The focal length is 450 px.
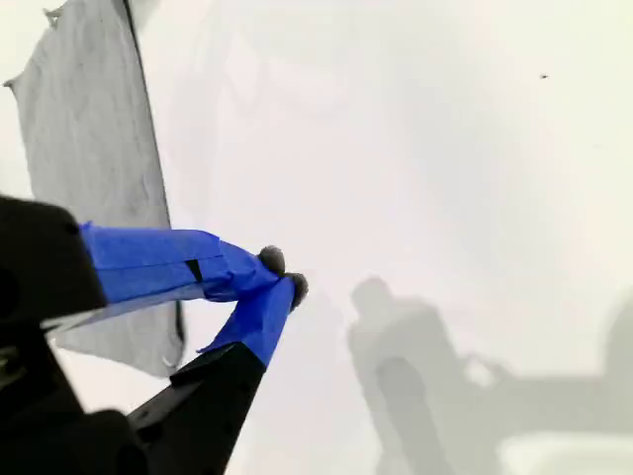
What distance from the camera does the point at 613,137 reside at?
119 mm

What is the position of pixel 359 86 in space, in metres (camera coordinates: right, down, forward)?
(0.015, -0.059, 0.176)

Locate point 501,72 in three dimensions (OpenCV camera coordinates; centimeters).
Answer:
(5.6, -5.1, 13.9)

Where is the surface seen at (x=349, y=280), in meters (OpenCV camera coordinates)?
(0.013, 0.019, 0.192)

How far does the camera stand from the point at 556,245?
131mm

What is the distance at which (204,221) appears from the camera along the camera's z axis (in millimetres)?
262

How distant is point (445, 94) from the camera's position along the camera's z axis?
0.15 m

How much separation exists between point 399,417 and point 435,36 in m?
0.14

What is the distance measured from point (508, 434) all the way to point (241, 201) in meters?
0.16

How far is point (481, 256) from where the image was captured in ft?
0.49

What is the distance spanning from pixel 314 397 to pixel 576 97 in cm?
16.5

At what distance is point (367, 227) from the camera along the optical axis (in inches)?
7.17

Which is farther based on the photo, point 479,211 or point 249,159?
point 249,159

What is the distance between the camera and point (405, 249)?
0.559ft

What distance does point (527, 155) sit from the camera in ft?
0.45

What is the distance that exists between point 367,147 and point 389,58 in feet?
0.11

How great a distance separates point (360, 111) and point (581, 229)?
90 millimetres

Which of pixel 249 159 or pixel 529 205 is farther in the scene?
pixel 249 159

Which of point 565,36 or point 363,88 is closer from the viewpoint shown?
point 565,36

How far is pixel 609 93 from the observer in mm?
120

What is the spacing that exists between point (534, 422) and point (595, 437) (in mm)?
18
